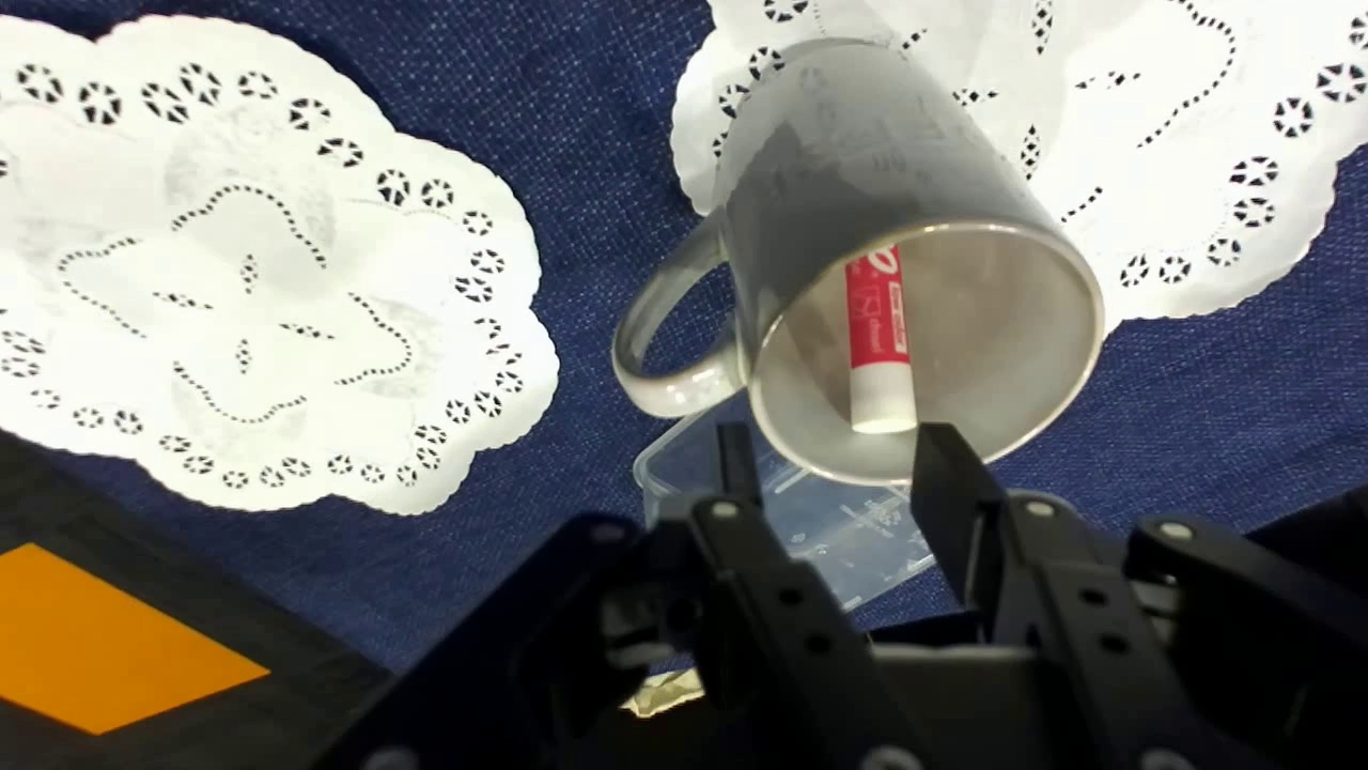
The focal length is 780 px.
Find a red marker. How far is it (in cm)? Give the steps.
Pixel: (877, 320)
Edges: (850, 343), (906, 338)
Size in pixels = √((906 − 850)² + (343 − 338)²) = 56 px
True size ≈ 1.5 cm
Depth = focal length × true size / size in pixels = 780 × 1.5 / 56 = 20.9 cm
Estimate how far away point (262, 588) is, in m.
0.437
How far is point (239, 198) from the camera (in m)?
0.276
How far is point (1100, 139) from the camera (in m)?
0.274
